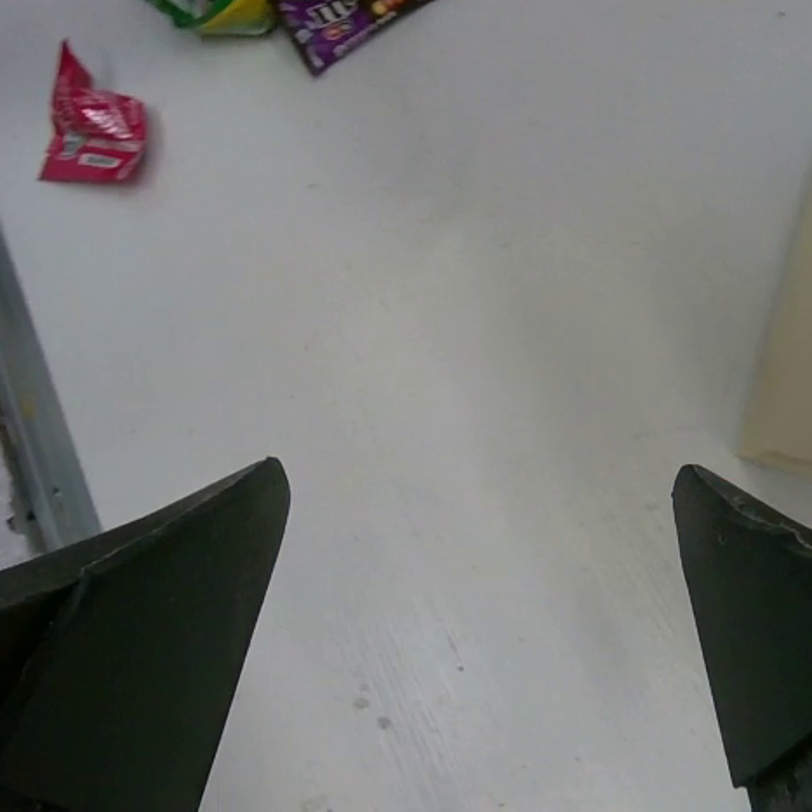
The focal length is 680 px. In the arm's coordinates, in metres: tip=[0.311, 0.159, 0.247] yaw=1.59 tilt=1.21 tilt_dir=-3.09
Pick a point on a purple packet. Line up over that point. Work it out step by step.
Purple packet: at (327, 25)
Spot straight below the gripper: (529, 571)
Gap right in the picture: about -0.138 m
Gap up in the picture: about 0.362 m
Picture right, in the arm's axes = (cos(yaw), sin(yaw)) = (cos(1.59), sin(1.59)) = (-0.019, 1.000)
Picture up, in the arm's axes = (-sin(yaw), cos(yaw)) = (-1.000, -0.019)
Move = gap right * picture right + gap up * picture up = -0.138 * (-0.019, 1.000) + 0.362 * (-1.000, -0.019) = (-0.359, -0.145) m
Target = tip + move = (0.311, 0.159) + (-0.359, -0.145) = (-0.048, 0.014) m
Length of the move = sqrt((-0.359)^2 + (-0.145)^2) = 0.387 m
Lined up already (within 0.02 m)? 0.387 >= 0.02, so no
